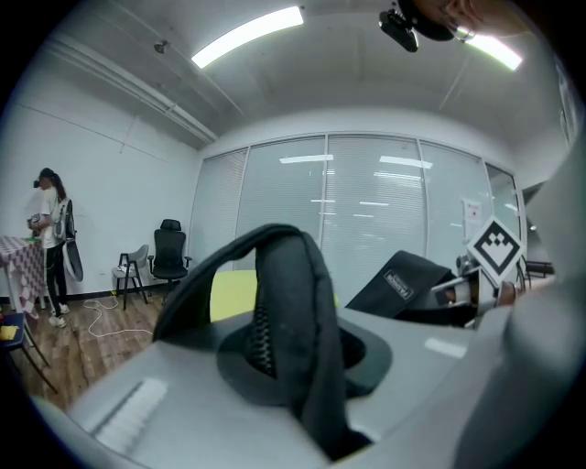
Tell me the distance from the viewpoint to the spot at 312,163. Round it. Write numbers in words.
one hundred fifty centimetres
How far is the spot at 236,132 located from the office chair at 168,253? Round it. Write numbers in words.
two hundred thirty-two centimetres
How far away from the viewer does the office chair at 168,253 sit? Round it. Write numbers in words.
one hundred eighty centimetres
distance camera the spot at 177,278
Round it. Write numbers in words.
one hundred sixty-one centimetres
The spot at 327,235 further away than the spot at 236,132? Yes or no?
no
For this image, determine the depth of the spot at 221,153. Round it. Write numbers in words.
one hundred ninety-eight centimetres
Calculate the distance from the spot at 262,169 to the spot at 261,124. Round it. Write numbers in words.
eighty-six centimetres
